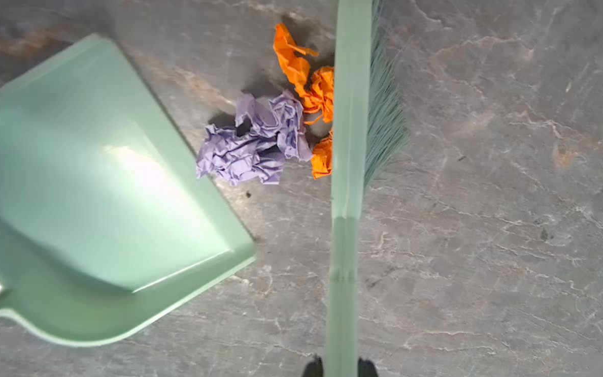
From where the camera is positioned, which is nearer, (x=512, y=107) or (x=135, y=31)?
(x=135, y=31)

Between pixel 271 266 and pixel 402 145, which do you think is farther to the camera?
pixel 271 266

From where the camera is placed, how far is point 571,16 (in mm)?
179

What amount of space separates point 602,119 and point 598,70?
35 mm

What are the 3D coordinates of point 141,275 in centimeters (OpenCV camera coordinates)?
(-10.7, 5.6, 24.8)

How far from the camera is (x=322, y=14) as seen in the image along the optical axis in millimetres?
175

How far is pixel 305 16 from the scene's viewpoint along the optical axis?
175 mm

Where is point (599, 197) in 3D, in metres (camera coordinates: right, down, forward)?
(0.230, 0.007, 0.240)

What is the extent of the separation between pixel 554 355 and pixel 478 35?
33.4 cm

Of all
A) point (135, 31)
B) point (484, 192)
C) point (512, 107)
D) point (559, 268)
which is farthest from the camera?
point (559, 268)

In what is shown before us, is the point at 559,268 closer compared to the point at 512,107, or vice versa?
the point at 512,107

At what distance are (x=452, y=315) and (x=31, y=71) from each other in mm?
330

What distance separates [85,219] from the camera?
22.3 centimetres

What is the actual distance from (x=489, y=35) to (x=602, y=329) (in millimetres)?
329

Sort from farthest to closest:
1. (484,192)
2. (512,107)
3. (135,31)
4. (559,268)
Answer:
(559,268) → (484,192) → (512,107) → (135,31)

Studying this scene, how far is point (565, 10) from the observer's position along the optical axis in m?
0.177

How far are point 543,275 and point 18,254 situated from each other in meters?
0.381

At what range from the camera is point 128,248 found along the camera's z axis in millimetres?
236

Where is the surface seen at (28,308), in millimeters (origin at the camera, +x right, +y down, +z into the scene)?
(-155, 65, 214)

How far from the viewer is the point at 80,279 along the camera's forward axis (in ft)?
0.790

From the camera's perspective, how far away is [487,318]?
0.976 feet

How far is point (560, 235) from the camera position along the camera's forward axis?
0.839 ft

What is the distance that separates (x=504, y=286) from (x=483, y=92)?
170mm
